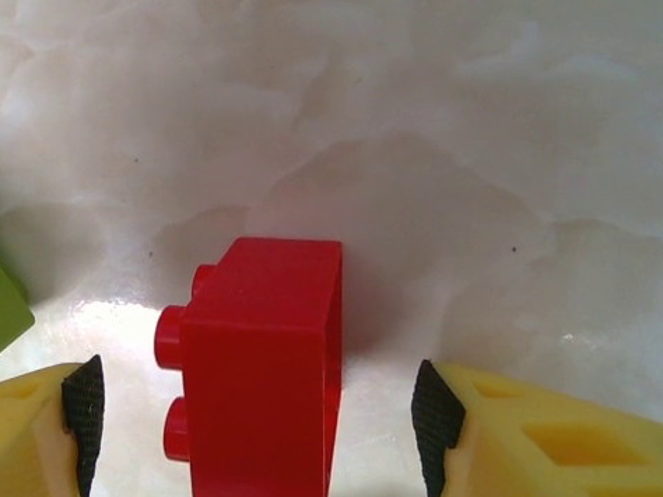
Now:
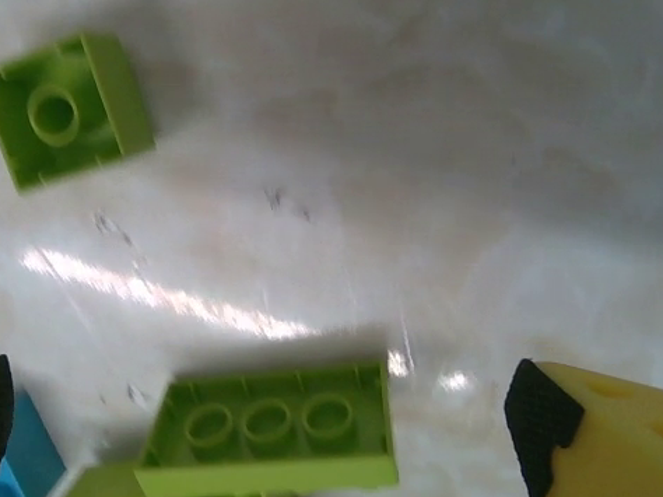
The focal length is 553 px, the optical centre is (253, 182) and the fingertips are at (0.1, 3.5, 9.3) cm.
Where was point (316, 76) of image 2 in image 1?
[212, 188]
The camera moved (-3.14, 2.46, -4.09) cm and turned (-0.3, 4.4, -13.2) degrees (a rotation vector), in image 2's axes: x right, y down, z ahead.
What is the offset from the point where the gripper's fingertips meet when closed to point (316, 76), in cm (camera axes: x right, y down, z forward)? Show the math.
Same point in image 1: (212, 188)
Lens distortion: small
Corrected for the turn = (212, 188) rotated by (0.3, -4.4, 13.2) degrees = (169, 171)
Disparity in x = 169 − 316 = -147 px
Pixels from centre = 169 − 253 = -84 px
Depth = (focal length × move right − pixels from centre × move ahead) ÷ disparity = (553 × (-3.14) − (-84) × (-4.09)) ÷ (-147) = (-1736.42 − 343.56) ÷ (-147) = -2079.98 ÷ (-147) = 14.1 cm
Right of the camera = (x − centre x) × depth ÷ focal length = (316 − 253) × 14.1 ÷ 553 = 1.6 cm
Down from the camera = (y − centre y) × depth ÷ focal length = (76 − 182) × 14.1 ÷ 553 = -2.7 cm
From the fingertips = (right, down, depth) − fingertips = (1.6, -2.7, 14.1) − (0.1, 3.5, 9.3) = (1.5, -6.2, 4.8) cm
Between the fingers? no
